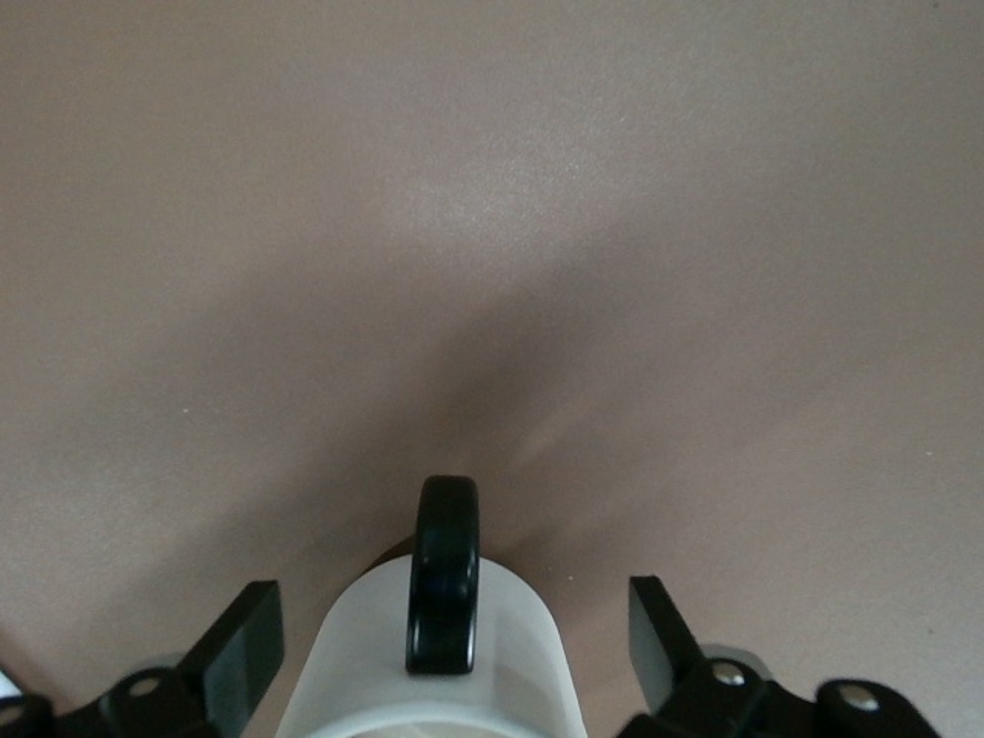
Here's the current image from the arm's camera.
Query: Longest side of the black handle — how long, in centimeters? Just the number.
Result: 5.1
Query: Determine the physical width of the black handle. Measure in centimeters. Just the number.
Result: 1.7
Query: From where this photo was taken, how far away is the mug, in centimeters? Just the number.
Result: 15.8
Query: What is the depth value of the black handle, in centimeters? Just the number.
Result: 14.5
